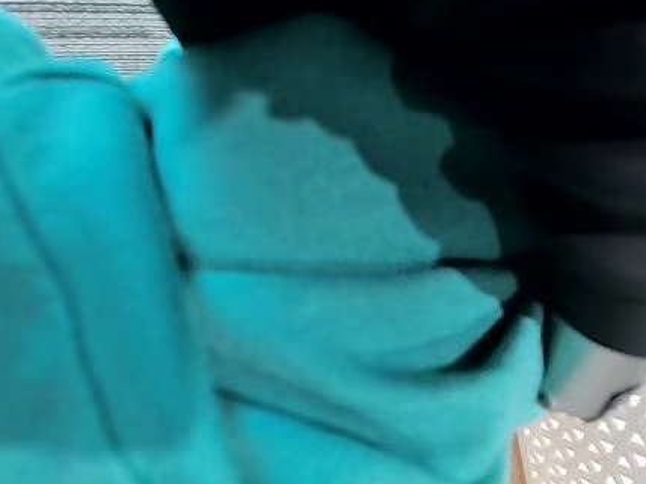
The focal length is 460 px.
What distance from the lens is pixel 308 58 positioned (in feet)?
0.225

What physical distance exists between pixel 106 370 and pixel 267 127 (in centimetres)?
4.0

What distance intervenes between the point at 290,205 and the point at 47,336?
37 mm

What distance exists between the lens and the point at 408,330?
0.214ft

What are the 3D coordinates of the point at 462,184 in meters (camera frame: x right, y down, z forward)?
(0.021, -0.009, 0.067)

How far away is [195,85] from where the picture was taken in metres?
0.071

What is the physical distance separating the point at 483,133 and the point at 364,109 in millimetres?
17

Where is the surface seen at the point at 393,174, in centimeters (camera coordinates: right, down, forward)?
(1.0, -1.0, 6.7)

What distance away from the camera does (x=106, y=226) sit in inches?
2.69

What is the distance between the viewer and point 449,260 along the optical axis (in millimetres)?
69

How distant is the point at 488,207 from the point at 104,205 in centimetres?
5.4

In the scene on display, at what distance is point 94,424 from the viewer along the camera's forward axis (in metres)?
0.065

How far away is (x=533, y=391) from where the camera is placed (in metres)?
0.069

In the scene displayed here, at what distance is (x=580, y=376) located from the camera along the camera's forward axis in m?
0.071

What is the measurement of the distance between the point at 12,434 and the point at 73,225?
0.103 feet

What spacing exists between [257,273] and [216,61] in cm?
3.1

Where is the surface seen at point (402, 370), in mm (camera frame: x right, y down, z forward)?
(12, 19, 65)

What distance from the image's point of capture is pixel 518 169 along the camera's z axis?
0.063m
